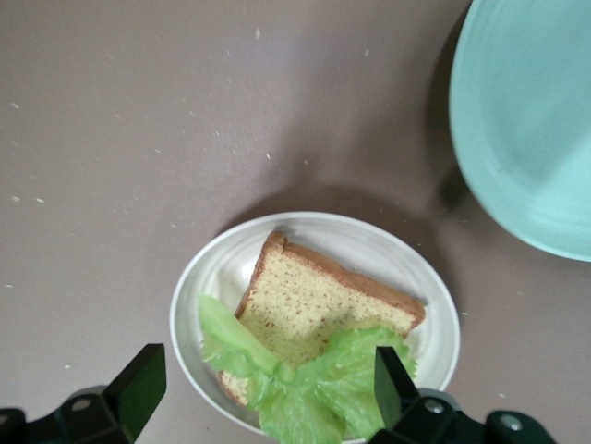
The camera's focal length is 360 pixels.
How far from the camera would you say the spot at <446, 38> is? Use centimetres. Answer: around 19.2cm
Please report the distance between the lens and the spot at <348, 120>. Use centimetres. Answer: around 21.4cm
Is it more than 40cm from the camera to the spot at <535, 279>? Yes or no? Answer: no
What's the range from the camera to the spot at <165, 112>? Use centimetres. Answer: around 22.6cm
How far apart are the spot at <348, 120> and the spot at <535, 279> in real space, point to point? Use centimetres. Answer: around 16.5cm
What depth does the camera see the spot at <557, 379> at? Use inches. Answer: around 10.6in
